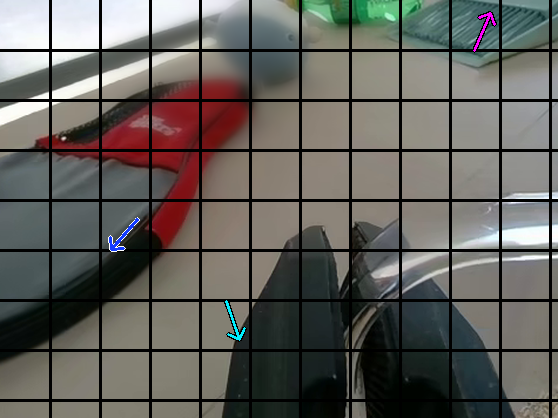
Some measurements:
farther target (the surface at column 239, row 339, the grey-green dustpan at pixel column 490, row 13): the grey-green dustpan at pixel column 490, row 13
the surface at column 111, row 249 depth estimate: 0.215 m
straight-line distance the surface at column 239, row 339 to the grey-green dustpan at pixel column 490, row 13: 0.469 m
